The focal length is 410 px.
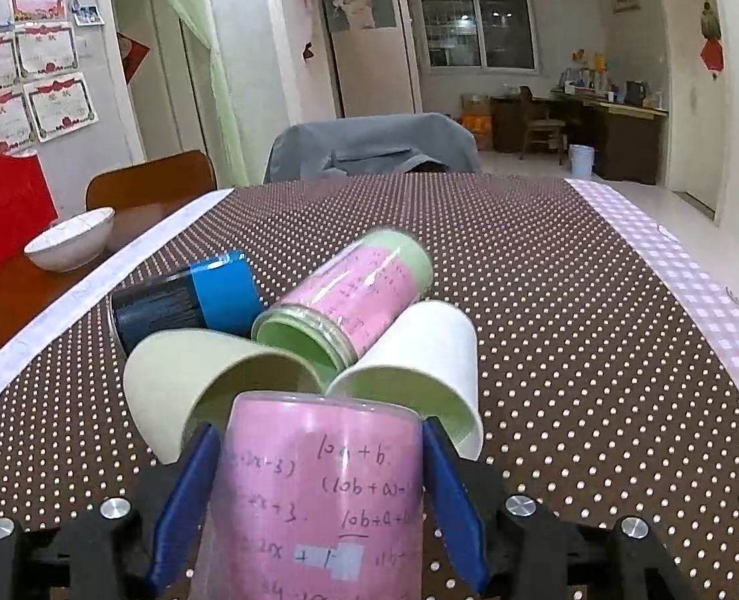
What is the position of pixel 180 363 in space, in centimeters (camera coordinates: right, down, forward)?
(-8.2, 2.7, 16.5)

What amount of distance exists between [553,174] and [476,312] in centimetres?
366.9

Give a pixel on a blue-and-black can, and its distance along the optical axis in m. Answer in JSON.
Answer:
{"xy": [189, 302], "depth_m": 0.267}

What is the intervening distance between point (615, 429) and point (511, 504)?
172mm

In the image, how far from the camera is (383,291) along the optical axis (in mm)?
252

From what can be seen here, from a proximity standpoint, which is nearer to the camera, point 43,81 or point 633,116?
point 43,81

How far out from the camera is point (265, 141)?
227.0cm

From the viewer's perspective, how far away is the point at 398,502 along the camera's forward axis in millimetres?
94

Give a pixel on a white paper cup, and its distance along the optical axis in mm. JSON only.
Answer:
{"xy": [423, 352], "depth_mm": 175}

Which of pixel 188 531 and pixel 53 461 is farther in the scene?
pixel 53 461

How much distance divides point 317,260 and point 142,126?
2.280m

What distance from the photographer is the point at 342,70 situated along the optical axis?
3432mm

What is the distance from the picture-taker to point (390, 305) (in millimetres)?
251

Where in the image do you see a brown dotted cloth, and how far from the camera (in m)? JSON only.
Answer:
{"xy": [584, 379], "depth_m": 0.240}

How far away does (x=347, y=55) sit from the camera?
3.347 meters

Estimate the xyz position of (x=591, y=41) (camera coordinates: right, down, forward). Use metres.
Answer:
(2.805, -3.150, 3.747)

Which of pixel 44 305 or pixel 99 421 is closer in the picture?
pixel 99 421

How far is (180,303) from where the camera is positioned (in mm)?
265

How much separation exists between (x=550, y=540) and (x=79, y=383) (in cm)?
34.2

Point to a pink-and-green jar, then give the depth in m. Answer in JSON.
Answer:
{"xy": [350, 305], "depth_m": 0.228}

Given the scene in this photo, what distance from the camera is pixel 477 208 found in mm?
530

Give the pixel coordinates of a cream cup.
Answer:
[209, 385]
